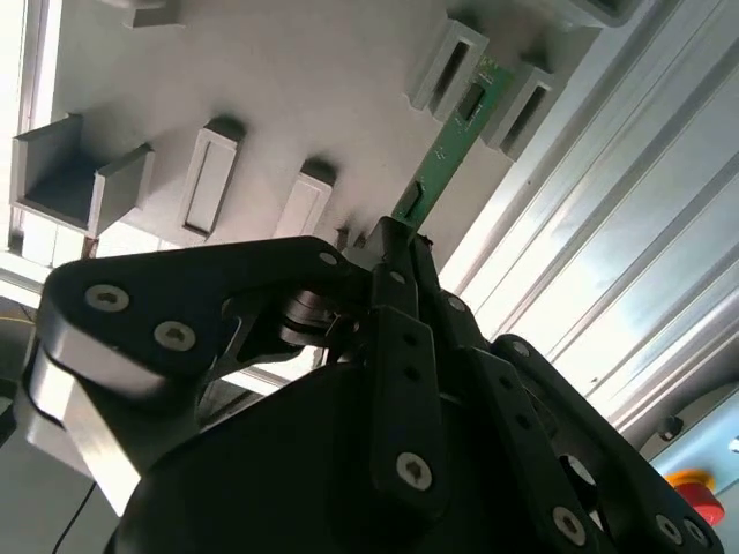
[request] Nearer to camera: the spot at 455,477, or the grey holder tray at pixel 289,92?
[reply] the spot at 455,477
[request] Please report the distance between the lens and the spot at 616,107. Answer in inches.
[reply] 8.2 in
[request] Let me know the depth of the spot at 490,304. Answer in inches.
[reply] 10.6 in
